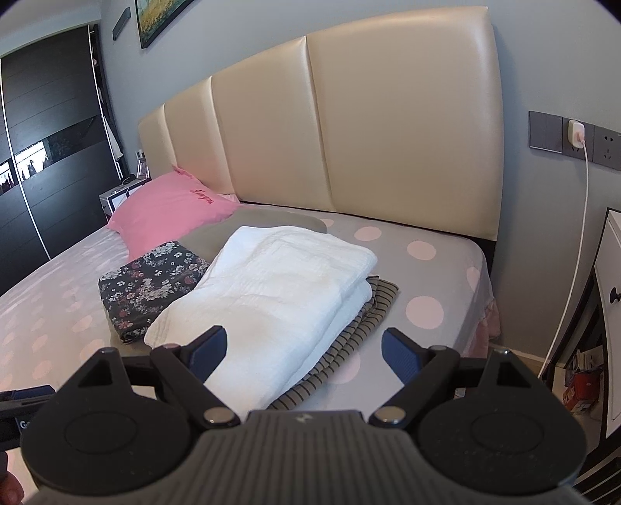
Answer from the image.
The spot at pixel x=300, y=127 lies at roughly 80.2 centimetres from the camera.
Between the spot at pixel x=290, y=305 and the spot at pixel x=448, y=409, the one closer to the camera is the spot at pixel x=448, y=409.
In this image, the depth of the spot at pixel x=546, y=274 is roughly 60.1 centimetres.
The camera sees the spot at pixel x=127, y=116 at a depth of 179.8 centimetres.
